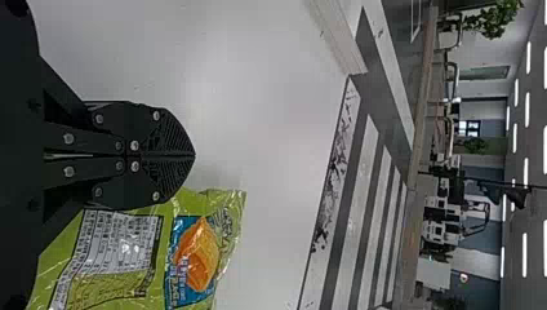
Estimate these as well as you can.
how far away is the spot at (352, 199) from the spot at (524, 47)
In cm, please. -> About 1168.6 centimetres
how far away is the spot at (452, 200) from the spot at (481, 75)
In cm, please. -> About 697.4 centimetres
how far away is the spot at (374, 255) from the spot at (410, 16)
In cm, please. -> About 424.3 centimetres
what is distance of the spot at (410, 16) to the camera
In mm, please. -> About 5081 millimetres
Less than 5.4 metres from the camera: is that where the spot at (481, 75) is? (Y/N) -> N
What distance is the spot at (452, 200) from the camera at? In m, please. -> About 8.614 metres
